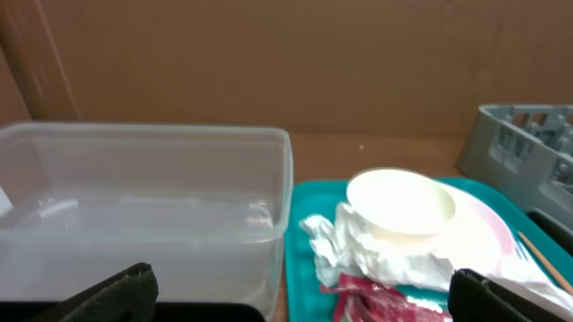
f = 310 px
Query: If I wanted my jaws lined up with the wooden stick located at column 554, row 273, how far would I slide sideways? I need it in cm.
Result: right 26.0
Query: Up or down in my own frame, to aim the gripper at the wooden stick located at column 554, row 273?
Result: down
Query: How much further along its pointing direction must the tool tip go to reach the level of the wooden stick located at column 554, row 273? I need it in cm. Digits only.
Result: 16.7
